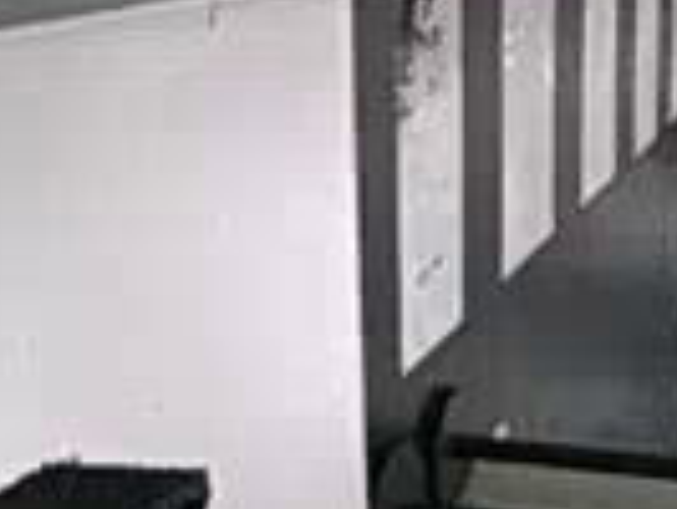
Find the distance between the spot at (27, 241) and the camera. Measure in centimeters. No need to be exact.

44 centimeters

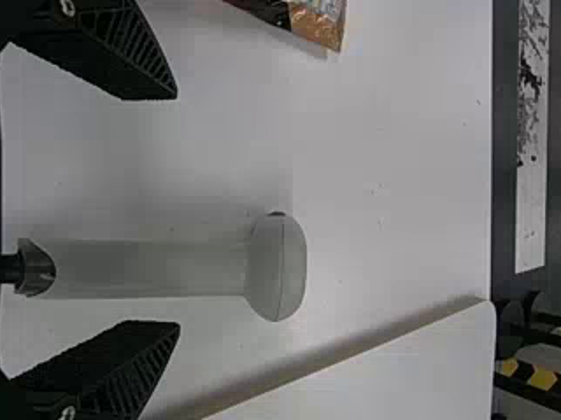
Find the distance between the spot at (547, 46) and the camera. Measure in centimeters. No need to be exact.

218 centimeters

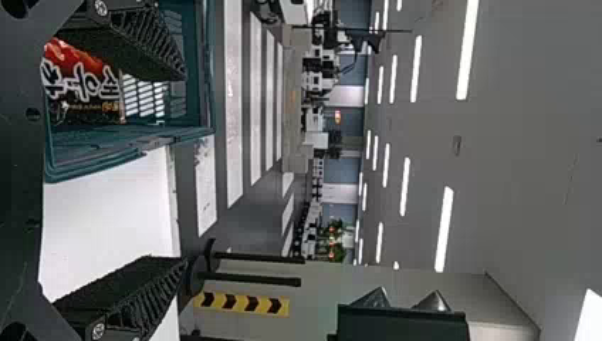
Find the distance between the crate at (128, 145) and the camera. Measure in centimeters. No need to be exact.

29 centimeters

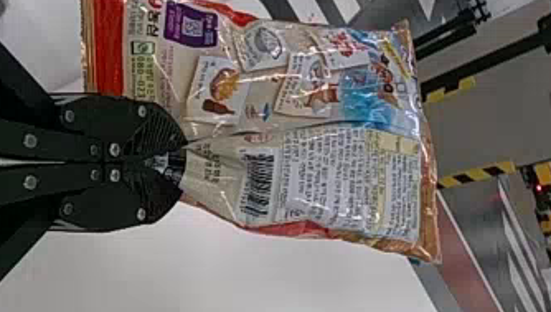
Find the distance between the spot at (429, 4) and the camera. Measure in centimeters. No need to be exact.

647 centimeters

